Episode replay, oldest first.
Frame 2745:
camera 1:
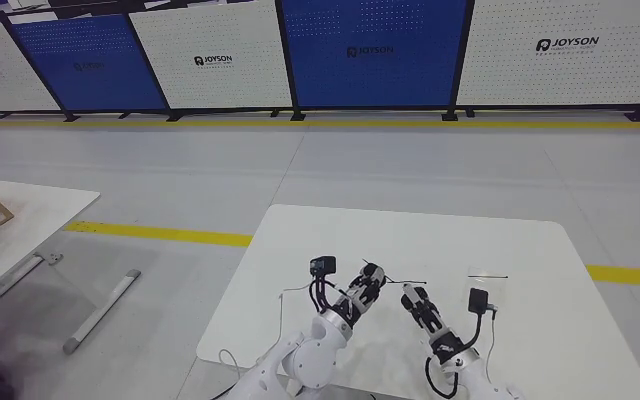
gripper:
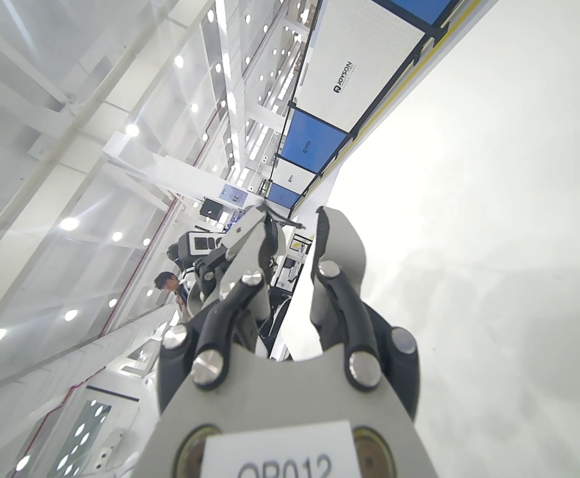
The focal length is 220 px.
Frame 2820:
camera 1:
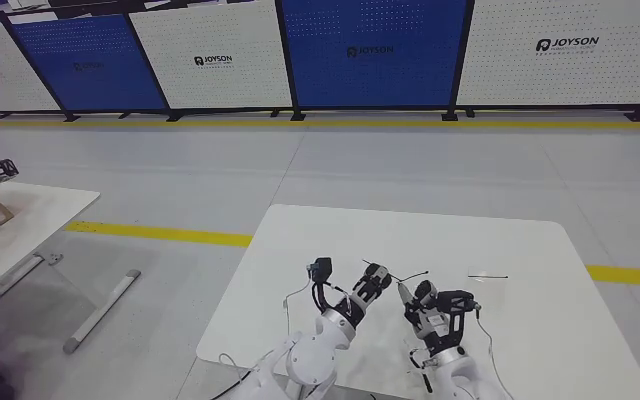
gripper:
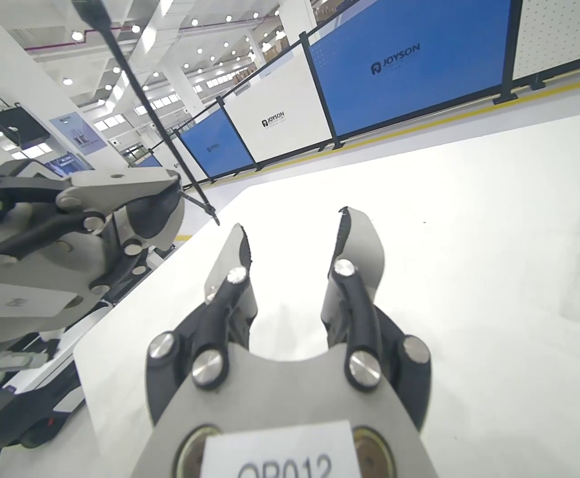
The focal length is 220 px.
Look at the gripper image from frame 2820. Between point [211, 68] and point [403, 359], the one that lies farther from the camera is point [211, 68].
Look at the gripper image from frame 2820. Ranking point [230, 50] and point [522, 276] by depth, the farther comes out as point [230, 50].
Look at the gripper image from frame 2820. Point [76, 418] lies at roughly 114 centimeters from the camera.
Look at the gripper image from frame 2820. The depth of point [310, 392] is 6 centimeters.
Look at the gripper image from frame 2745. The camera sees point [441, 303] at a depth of 18 centimeters.
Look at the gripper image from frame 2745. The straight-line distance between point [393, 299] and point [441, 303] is 6 centimeters.
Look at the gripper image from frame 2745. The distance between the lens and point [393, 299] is 23 centimeters.
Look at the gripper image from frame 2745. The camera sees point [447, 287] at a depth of 18 centimeters.
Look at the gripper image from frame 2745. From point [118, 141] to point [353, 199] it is 571 centimeters.
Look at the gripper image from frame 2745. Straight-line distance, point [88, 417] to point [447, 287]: 887 centimeters.
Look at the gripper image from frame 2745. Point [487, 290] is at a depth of 15 centimeters.
